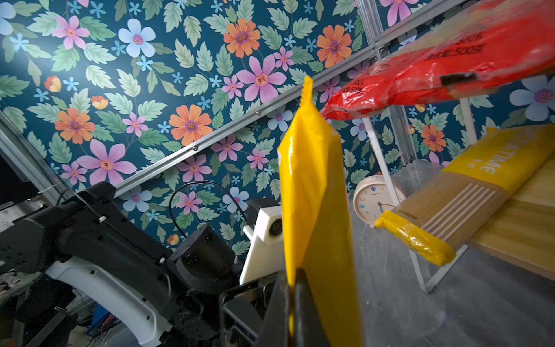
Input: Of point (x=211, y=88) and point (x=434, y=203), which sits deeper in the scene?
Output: point (x=211, y=88)
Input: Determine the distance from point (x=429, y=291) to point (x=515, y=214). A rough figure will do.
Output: roughly 19 centimetres
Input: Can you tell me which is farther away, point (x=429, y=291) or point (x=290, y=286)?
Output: point (x=429, y=291)
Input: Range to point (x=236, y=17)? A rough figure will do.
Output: roughly 55 centimetres
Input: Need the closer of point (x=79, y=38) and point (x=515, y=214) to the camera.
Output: point (x=515, y=214)
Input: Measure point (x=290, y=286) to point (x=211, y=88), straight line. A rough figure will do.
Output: roughly 61 centimetres
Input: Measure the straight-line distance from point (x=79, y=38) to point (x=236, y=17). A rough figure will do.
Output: roughly 40 centimetres
